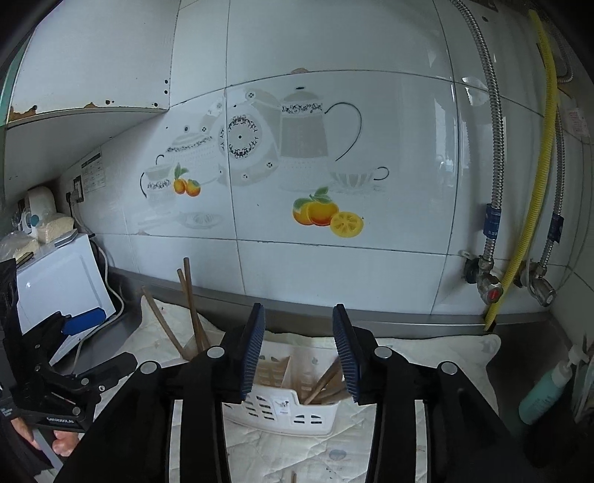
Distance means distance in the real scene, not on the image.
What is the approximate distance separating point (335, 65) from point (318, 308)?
37.4 centimetres

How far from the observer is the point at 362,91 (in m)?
0.233

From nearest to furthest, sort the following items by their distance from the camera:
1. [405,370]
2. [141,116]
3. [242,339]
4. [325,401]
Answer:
1. [405,370]
2. [242,339]
3. [325,401]
4. [141,116]

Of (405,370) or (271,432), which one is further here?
(271,432)

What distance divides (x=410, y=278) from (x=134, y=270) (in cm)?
63.9

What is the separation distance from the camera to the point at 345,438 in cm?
24.6

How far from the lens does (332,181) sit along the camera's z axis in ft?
0.968

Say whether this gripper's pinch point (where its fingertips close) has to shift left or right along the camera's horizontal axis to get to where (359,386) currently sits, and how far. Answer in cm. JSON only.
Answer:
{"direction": "right", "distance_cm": 1.9}

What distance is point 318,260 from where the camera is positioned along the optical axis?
347 millimetres

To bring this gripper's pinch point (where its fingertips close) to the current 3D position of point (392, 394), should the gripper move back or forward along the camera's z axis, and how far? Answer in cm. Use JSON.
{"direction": "back", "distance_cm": 7.6}

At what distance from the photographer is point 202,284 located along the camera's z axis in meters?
0.440

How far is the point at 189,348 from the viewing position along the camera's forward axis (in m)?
0.248

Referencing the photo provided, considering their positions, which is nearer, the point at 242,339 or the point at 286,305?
the point at 242,339

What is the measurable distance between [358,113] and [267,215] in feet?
0.650

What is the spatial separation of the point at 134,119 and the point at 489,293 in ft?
2.079

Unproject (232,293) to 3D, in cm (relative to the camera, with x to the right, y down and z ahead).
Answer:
(-12.1, 7.7, 42.3)

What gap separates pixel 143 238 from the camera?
44.6cm

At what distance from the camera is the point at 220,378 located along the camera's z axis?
0.208ft

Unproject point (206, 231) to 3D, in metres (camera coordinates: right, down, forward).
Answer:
(-0.158, -0.038, 0.383)

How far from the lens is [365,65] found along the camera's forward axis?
0.216m

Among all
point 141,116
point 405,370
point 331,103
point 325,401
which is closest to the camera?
point 405,370

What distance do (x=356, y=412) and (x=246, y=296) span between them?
0.282 meters

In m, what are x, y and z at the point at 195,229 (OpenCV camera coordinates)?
(-0.183, -0.044, 0.388)

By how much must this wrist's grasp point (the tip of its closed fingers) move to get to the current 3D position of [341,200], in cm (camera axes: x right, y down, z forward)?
(6.0, -10.8, 17.2)

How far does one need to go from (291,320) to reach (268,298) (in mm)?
59

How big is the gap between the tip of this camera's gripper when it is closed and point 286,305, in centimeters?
26.5

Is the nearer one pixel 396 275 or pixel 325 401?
pixel 325 401
